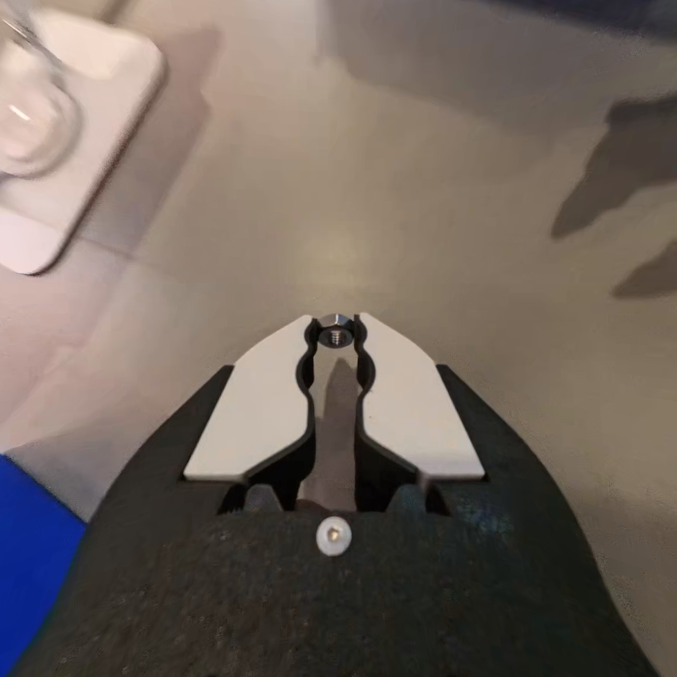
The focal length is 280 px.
For point (177, 190) versus point (445, 227), the deeper object is point (177, 190).
The scene depth at point (369, 109) is 207 millimeters.
As far as I can tell, point (455, 277) is 180 millimeters from the camera.
The distance from point (445, 227) to point (177, 190) is 205 millimeters.
Point (191, 345) sits 204 millimeters from the camera.
The camera is separated from point (194, 182) by 222 millimeters.
The vector from point (194, 182) to point (455, 277) has a length of 209 millimeters.
